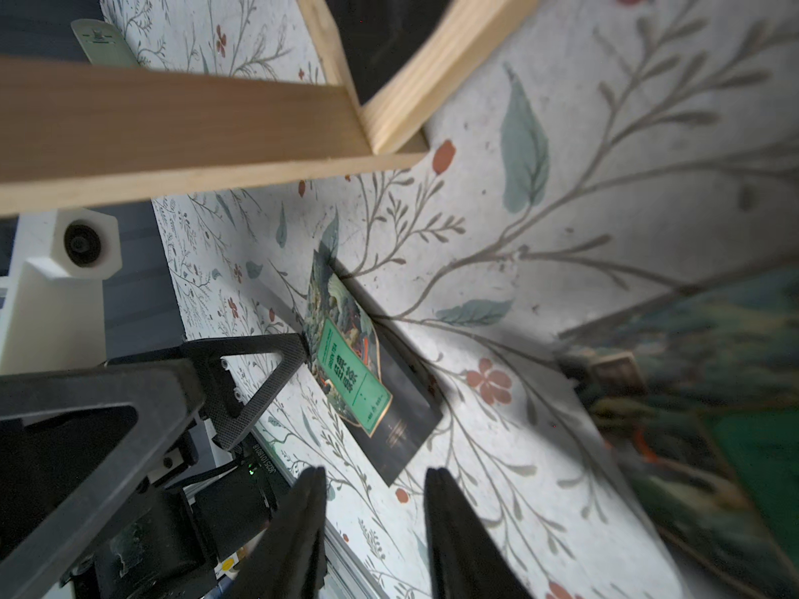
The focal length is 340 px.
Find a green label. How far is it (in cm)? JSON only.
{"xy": [364, 394], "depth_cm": 15.8}
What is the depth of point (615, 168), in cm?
6.9
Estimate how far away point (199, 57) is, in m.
0.21
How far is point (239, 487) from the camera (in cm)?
33.1
